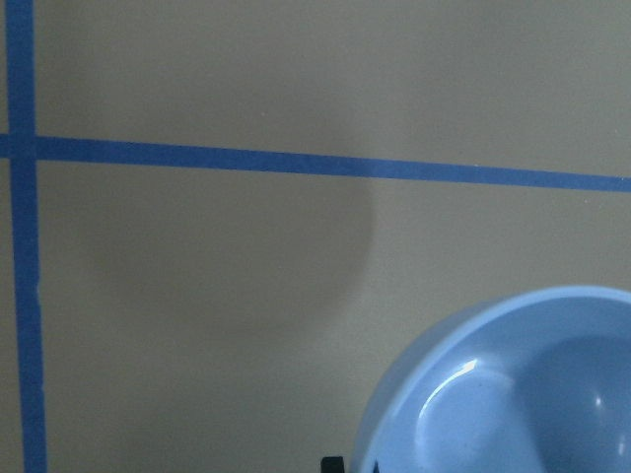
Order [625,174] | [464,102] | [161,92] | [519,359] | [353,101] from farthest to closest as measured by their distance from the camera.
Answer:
1. [625,174]
2. [464,102]
3. [353,101]
4. [161,92]
5. [519,359]

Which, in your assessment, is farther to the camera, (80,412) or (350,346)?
(350,346)

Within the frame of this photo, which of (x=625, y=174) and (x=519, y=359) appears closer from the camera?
(x=519, y=359)

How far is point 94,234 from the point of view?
207 mm

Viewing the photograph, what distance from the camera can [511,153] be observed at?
10.69 inches

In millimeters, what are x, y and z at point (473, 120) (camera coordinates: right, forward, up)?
(89, 259, 67)

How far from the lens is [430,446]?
18.1cm

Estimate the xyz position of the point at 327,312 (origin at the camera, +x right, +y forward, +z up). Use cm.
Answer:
(0.7, 25.4, -4.1)

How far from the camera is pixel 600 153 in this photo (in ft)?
0.970

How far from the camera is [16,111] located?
0.187 m

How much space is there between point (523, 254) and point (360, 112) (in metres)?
0.143

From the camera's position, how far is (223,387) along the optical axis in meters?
0.244

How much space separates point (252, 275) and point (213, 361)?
5.0cm

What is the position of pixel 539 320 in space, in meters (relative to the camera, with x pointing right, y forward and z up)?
(0.088, 0.179, -0.032)

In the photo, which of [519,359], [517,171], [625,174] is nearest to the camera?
[519,359]

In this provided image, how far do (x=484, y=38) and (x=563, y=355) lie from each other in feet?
0.559

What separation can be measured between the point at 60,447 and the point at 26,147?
0.144 metres

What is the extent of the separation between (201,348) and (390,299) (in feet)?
0.357

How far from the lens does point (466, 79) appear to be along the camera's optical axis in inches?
9.92

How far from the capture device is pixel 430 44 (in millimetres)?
241

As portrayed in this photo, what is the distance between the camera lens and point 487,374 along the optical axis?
0.603 feet

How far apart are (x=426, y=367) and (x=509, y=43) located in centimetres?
19.5

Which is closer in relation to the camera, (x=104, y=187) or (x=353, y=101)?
(x=104, y=187)
